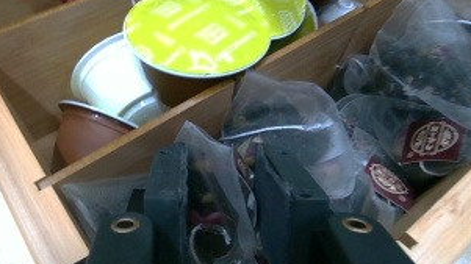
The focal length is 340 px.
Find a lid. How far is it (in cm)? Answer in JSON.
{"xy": [196, 33], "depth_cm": 11.8}
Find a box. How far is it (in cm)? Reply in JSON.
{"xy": [10, 41], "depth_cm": 13.0}
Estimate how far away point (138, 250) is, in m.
0.060
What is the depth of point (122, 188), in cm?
9.3
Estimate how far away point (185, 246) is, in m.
0.076
